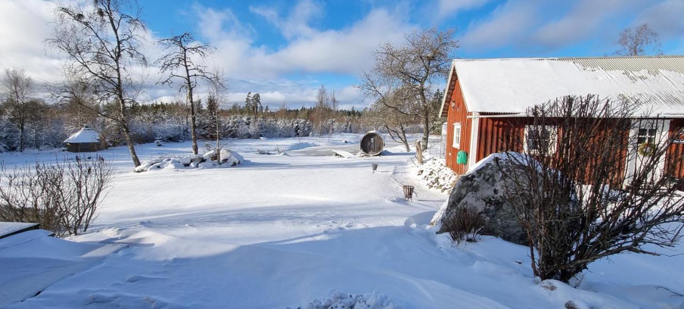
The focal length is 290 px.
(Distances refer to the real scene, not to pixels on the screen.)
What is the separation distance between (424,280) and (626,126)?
264 cm

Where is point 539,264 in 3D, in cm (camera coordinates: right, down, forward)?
(224, 124, 322)

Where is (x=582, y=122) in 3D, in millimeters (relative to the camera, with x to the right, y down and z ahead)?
(2494, -333, 2963)

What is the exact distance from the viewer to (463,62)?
12.4 metres

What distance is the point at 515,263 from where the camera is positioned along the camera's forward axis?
3.86m

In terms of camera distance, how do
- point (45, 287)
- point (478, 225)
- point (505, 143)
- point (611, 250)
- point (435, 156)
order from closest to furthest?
point (45, 287), point (611, 250), point (505, 143), point (478, 225), point (435, 156)

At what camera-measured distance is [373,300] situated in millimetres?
2490

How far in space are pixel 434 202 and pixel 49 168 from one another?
9194 millimetres

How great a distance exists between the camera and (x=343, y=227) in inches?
208

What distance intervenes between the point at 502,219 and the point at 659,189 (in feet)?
7.57

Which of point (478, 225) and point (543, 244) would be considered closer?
point (543, 244)

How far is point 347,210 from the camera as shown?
281 inches

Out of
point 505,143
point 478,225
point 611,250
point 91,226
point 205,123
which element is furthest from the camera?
point 205,123

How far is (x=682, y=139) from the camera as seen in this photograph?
2768 millimetres

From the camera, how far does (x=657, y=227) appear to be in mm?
2711

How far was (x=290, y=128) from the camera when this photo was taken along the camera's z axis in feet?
177

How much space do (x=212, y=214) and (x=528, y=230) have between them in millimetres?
6311

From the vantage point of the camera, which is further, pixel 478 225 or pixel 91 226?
pixel 91 226

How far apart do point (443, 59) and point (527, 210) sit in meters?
19.6

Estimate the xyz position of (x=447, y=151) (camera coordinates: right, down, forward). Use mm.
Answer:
(5320, -162, 14383)

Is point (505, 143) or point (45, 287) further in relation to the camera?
point (505, 143)

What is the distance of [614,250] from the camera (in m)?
2.79

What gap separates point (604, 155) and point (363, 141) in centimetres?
2043
